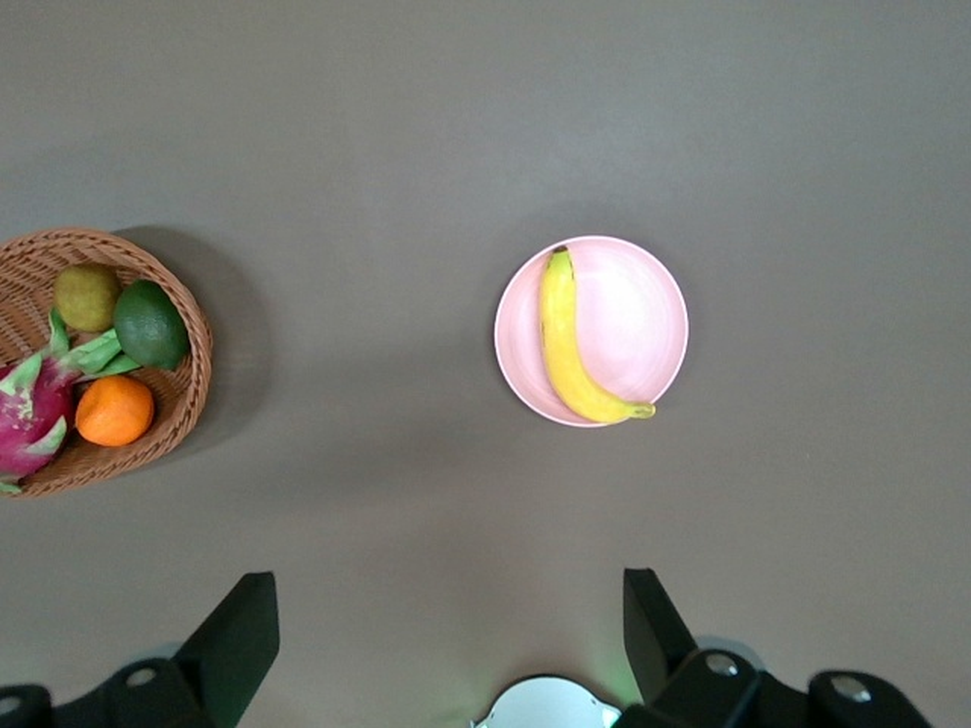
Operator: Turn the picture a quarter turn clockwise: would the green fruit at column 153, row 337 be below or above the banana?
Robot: above
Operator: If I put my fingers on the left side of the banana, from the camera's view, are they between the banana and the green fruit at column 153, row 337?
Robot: yes
